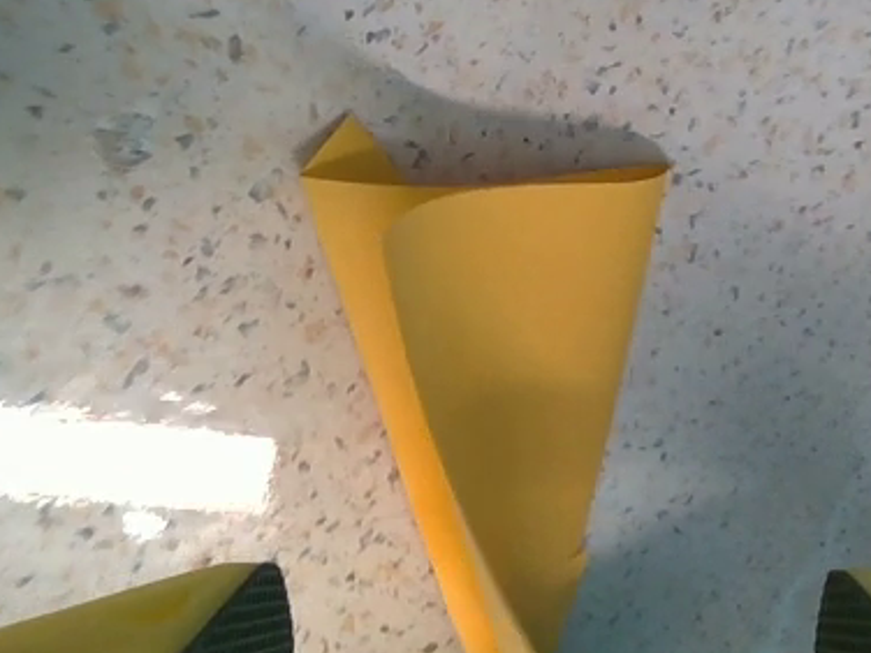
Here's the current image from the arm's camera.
- Estimate how far the orange-yellow paper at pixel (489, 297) sits to the left or right of the gripper tips. [m]
- left 0.012 metres
- How far does the TCP still need to travel forward to reach the level of the orange-yellow paper in m?
- 0.076 metres
